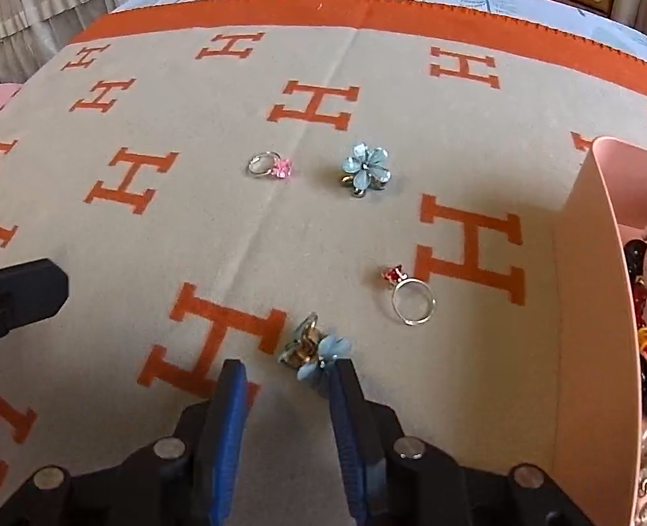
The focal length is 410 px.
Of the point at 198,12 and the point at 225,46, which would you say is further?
the point at 198,12

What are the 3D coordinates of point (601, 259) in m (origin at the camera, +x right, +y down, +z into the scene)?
(0.089, -0.001, 0.106)

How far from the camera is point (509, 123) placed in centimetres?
19.7

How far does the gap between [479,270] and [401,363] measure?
4.9 centimetres

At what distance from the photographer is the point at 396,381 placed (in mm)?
128

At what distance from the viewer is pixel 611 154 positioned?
12.6 centimetres

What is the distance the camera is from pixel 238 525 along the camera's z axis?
0.342ft

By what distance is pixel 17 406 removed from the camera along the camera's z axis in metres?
0.127

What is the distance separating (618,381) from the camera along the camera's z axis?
0.270 ft

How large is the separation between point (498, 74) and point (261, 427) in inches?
9.67

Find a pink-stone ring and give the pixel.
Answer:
(268,165)

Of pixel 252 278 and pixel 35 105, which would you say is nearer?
pixel 252 278

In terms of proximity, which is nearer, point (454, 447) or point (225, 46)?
point (454, 447)

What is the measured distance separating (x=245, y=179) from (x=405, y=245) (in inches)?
3.20

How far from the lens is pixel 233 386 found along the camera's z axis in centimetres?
10.1

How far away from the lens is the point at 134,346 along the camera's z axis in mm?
141

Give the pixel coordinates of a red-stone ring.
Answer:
(409, 296)

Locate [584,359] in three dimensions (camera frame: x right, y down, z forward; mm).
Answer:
(84, 30, 107)

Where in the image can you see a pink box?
(595, 339)

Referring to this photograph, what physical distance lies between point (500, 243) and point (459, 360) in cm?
5.4
